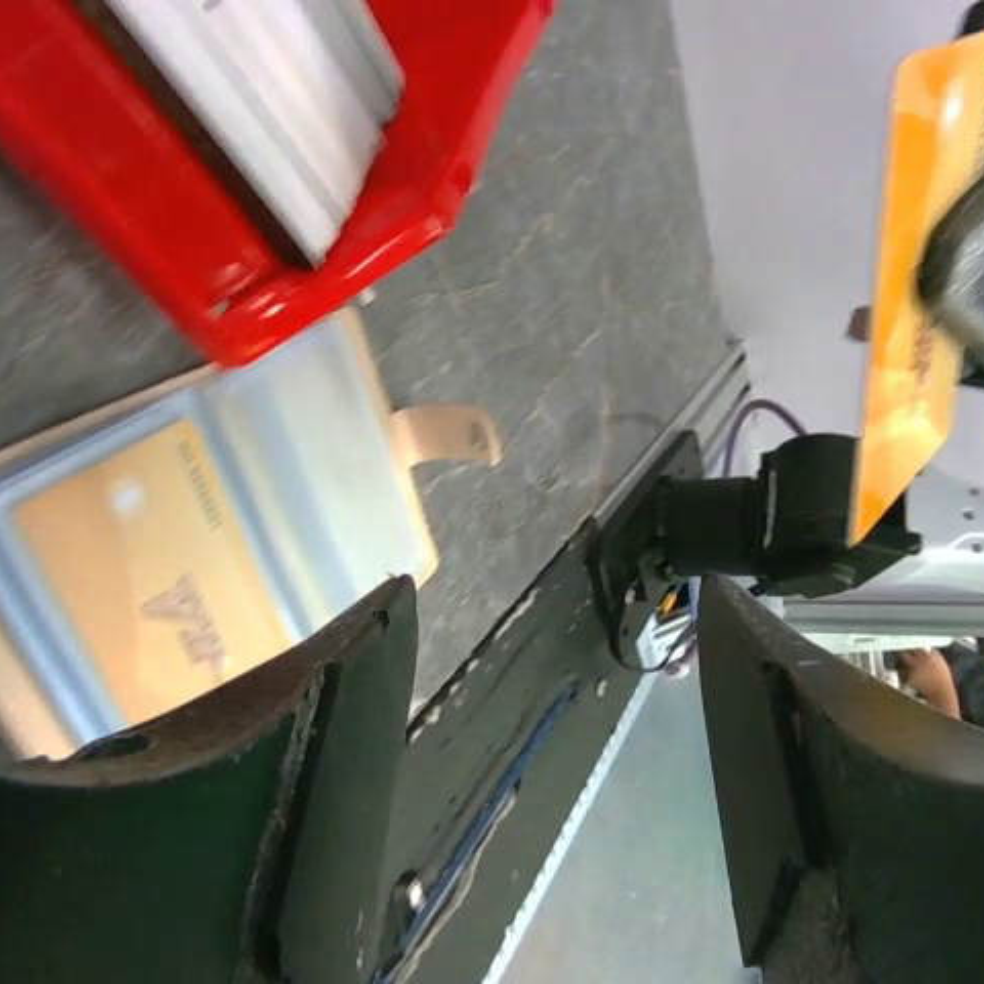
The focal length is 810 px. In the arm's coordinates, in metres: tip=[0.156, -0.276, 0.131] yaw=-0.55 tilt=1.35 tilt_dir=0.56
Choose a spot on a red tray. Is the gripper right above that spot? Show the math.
Red tray: pixel (23, 66)
Going straight down, the gripper lands at: (167, 615)
Error right in the image ≈ -0.063 m
Error up in the image ≈ 0.100 m
Image right, in the arm's axes = (cos(yaw), sin(yaw)) = (cos(-0.55), sin(-0.55)) = (0.853, -0.523)
Image up, in the arm's axes = (-sin(yaw), cos(yaw)) = (0.523, 0.853)
Move = error right × image right + error up × image up = -0.063 × (0.853, -0.523) + 0.100 × (0.523, 0.853) = (-0.001, 0.118) m
New position = tip + move = (0.156, -0.276) + (-0.001, 0.118) = (0.155, -0.158) m
Length of the move = √((-0.001)² + 0.118²) = 0.118 m
Lined up (within 0.02 m)? 0.118 ≥ 0.02, so no
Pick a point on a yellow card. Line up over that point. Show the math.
Yellow card: pixel (136, 542)
Going straight down, the gripper lands at: (167, 615)
Error right in the image ≈ -0.010 m
Error up in the image ≈ 0.017 m
Image right, in the arm's axes = (cos(yaw), sin(yaw)) = (cos(-0.55), sin(-0.55)) = (0.853, -0.523)
Image up, in the arm's axes = (-sin(yaw), cos(yaw)) = (0.523, 0.853)
Move = error right × image right + error up × image up = -0.010 × (0.853, -0.523) + 0.017 × (0.523, 0.853) = (0.000, 0.020) m
New position = tip + move = (0.156, -0.276) + (0.000, 0.020) = (0.156, -0.256) m
Length of the move = √(0.000² + 0.020²) = 0.02000 m
Lined up before moving (within 0.02 m)? 0.02000 ≥ 0.02, so no
